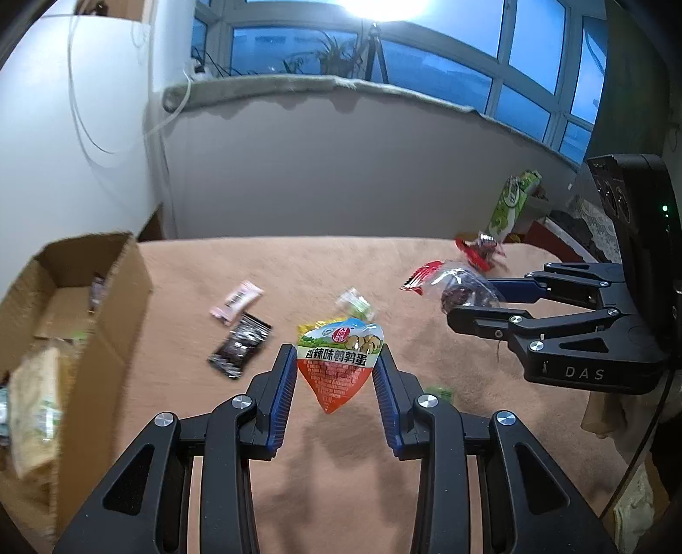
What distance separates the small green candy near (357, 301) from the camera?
It's 22.8 centimeters away.

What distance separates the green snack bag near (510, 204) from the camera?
It's 77.1 centimeters away.

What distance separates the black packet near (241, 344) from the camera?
It's 18.3 centimeters away.

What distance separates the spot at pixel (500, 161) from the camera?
It's 71.3 centimeters away.

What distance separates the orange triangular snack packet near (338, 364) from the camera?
It's 11.2 centimeters away.

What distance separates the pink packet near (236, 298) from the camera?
It's 21.9 centimeters away.

